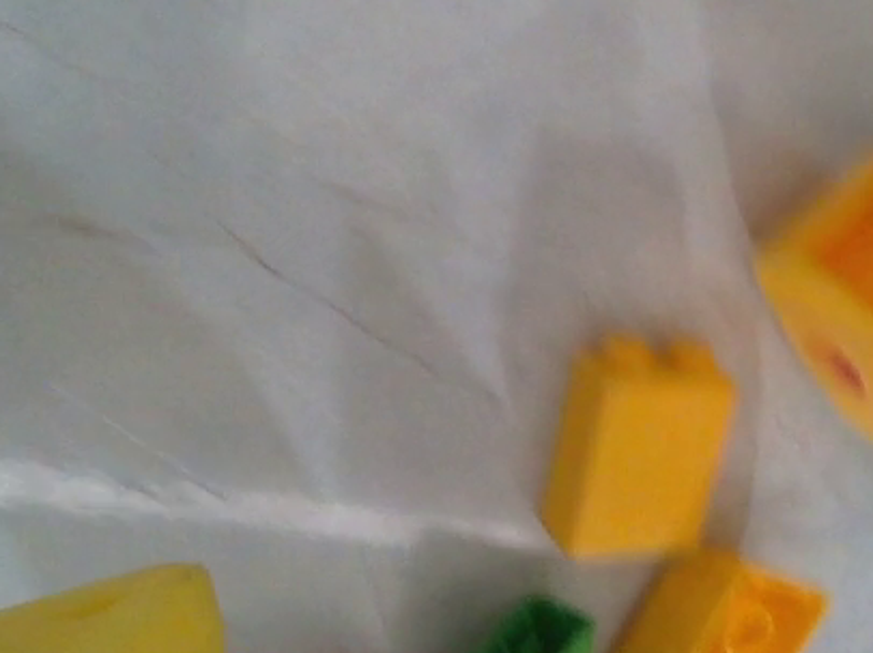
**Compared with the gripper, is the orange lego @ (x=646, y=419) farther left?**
No

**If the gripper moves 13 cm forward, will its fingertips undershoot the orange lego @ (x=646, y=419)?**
No

